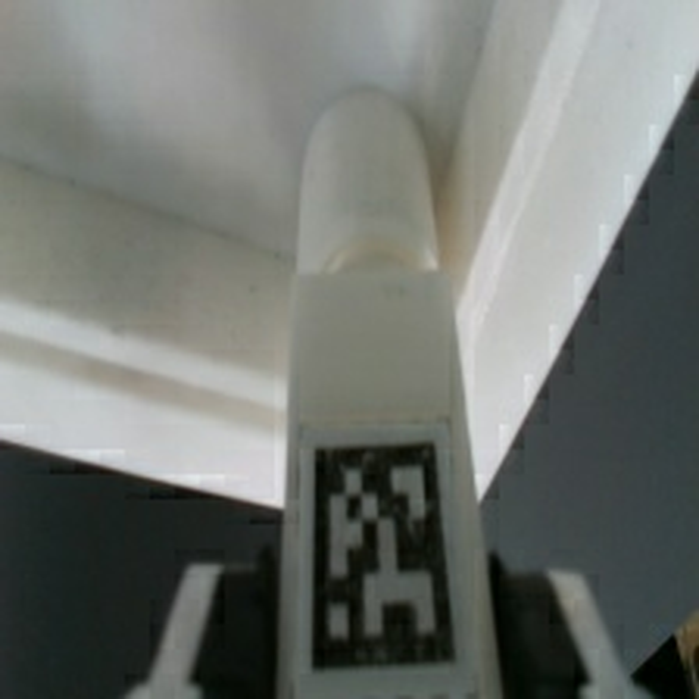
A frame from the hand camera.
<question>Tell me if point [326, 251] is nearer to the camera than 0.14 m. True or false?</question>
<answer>True.</answer>
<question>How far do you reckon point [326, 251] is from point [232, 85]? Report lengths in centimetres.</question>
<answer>~3.7 cm</answer>
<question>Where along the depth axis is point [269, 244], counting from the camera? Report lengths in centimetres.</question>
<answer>13.6 cm, roughly.</answer>
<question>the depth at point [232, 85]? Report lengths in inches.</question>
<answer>Its depth is about 4.6 in.</answer>
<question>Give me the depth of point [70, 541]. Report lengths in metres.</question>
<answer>0.207 m from the camera.</answer>
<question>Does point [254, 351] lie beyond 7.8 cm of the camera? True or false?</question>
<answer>True.</answer>
